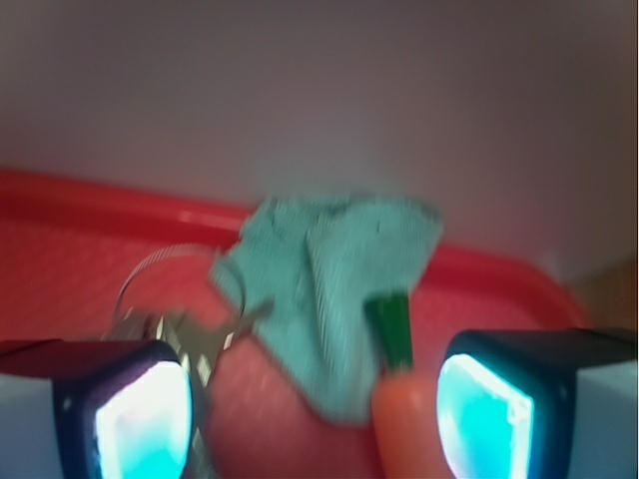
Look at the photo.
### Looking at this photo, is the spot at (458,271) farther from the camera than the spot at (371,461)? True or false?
True.

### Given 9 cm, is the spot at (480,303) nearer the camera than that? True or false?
False.

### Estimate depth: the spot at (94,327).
16 cm.

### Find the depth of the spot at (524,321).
20 cm.

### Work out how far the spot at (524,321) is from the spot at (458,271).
6 cm.

